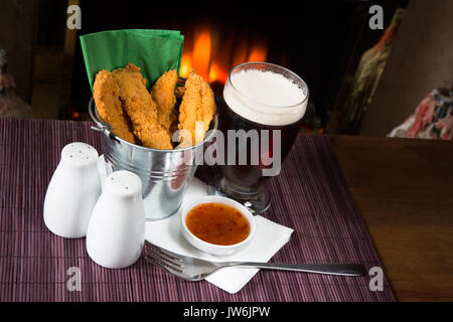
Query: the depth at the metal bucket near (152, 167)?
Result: 75.2 cm
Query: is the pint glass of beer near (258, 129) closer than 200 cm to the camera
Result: Yes
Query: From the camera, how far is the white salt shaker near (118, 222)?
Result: 70.9 cm
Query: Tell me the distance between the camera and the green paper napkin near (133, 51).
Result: 79.7 cm
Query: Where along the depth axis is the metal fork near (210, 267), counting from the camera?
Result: 75.9 cm
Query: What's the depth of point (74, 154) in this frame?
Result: 72.6 cm
